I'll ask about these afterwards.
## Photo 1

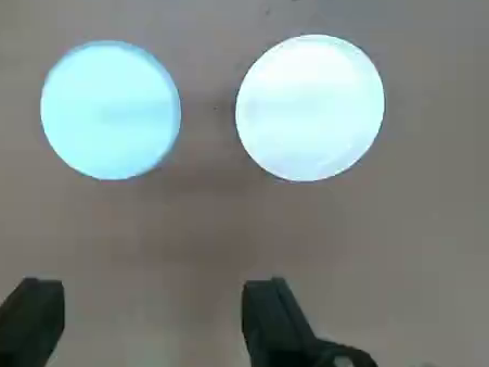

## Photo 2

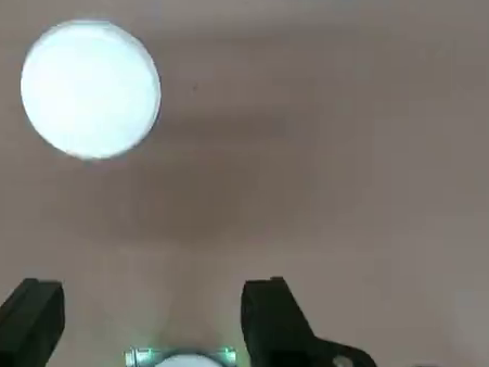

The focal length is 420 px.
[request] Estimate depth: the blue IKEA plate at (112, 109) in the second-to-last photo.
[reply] Roughly 514 mm.
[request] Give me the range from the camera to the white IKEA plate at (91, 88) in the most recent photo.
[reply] Roughly 522 mm.
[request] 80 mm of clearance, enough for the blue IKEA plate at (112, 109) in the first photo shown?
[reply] Nope.
